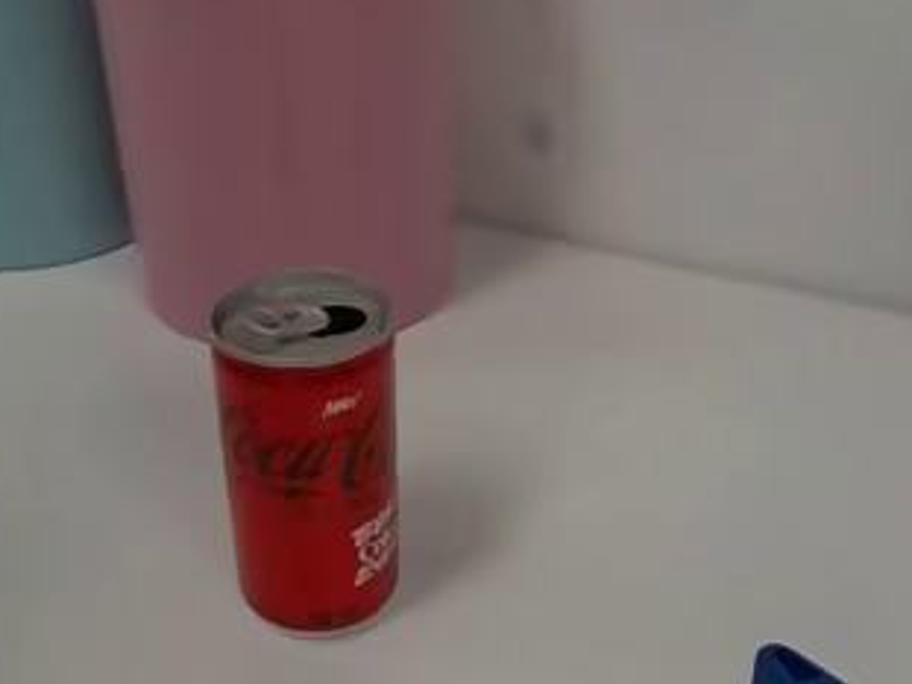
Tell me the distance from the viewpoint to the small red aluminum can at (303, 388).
It's about 30.7 cm away.
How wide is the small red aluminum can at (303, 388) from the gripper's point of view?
About 4.9 cm.
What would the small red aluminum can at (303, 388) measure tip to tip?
Somewhere around 11.0 cm.
